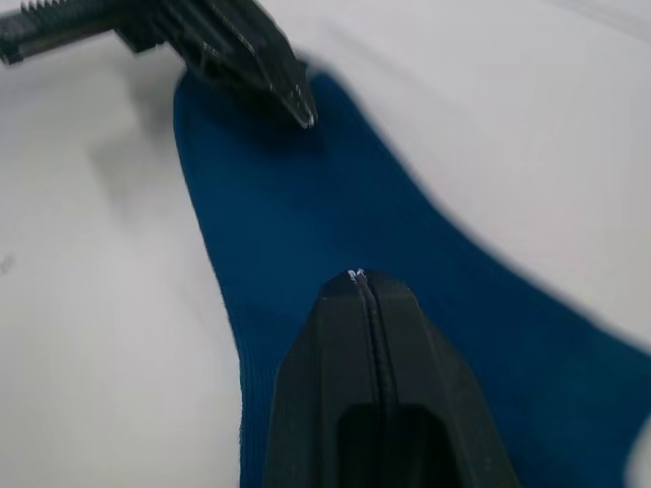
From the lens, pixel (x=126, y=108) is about 0.185 meters away.
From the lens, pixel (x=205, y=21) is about 0.141 meters away.
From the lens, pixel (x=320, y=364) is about 0.061 meters away.
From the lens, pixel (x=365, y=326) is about 0.068 meters away.
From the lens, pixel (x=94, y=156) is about 0.177 meters away.
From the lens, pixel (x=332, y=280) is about 0.087 meters away.
